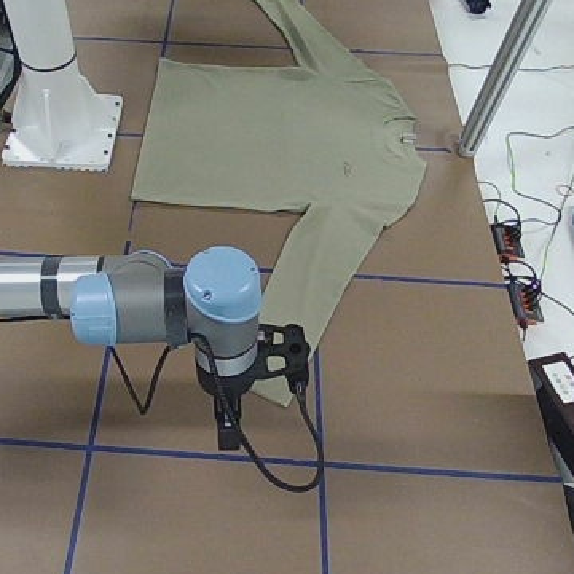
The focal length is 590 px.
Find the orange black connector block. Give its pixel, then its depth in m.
(509, 243), 1.376 m
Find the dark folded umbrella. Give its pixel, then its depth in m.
(475, 0), 1.970 m
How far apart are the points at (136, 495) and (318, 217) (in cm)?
70.9
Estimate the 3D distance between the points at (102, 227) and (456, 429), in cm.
82.1
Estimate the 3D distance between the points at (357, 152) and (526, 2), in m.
0.453
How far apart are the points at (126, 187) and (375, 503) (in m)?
0.852
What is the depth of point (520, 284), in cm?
129.7
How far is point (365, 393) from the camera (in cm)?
108.6
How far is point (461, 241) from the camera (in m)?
1.290
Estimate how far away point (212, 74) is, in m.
1.625
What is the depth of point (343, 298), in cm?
120.4
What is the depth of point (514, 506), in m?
0.967
